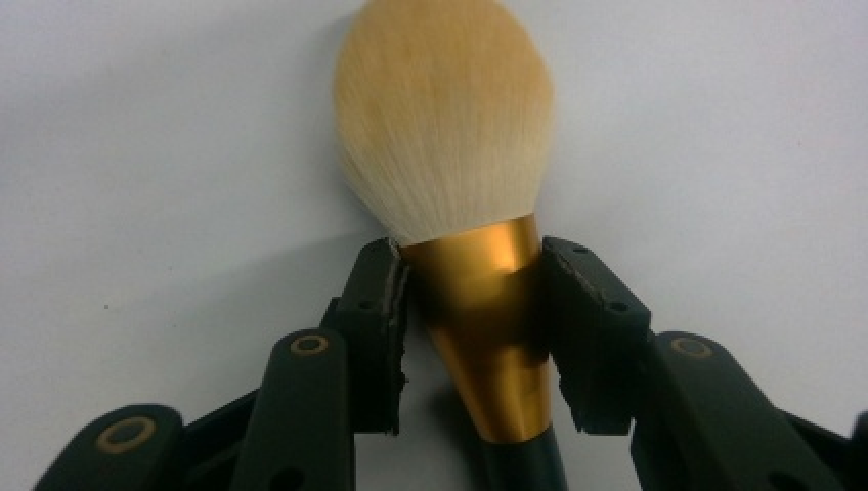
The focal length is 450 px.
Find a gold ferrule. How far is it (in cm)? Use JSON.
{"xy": [473, 266], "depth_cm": 8.4}
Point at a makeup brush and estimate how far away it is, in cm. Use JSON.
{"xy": [445, 95], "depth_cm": 8.2}
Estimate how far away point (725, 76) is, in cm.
11.6
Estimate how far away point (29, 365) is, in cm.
11.2
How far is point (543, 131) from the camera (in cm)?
8.7
